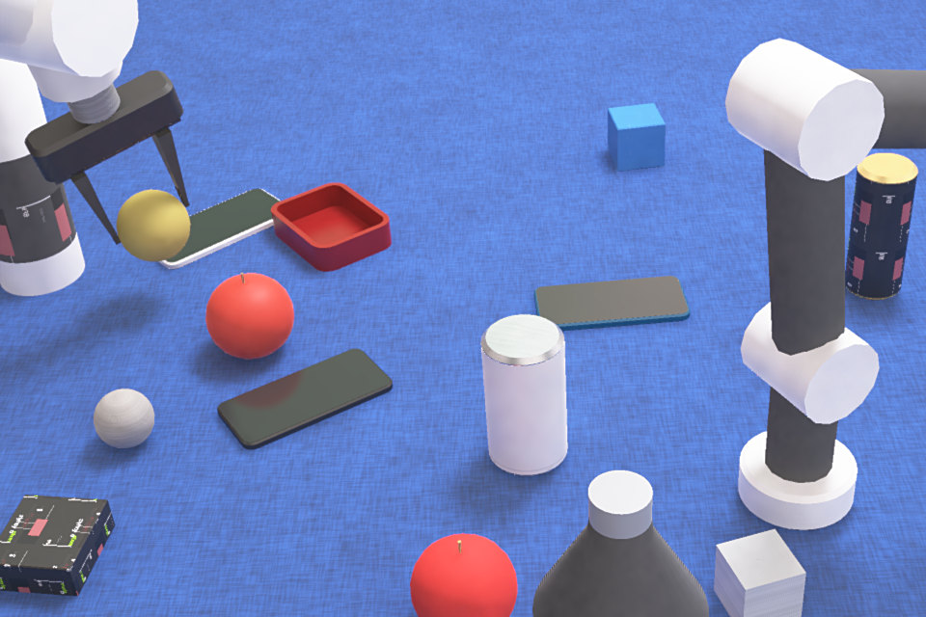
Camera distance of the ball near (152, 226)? The ball near (152, 226) sits about 127 centimeters away.
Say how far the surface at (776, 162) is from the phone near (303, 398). approx 51 centimeters
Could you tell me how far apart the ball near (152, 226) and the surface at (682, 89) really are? Roughly 72 centimeters in a straight line.
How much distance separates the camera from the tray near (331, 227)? About 144 centimeters from the camera.
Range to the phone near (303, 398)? About 119 centimeters from the camera.
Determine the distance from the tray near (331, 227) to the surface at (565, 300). The distance is about 30 centimeters.
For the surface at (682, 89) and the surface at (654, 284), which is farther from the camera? The surface at (682, 89) is the farther one.
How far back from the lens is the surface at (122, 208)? It's about 128 centimeters away.
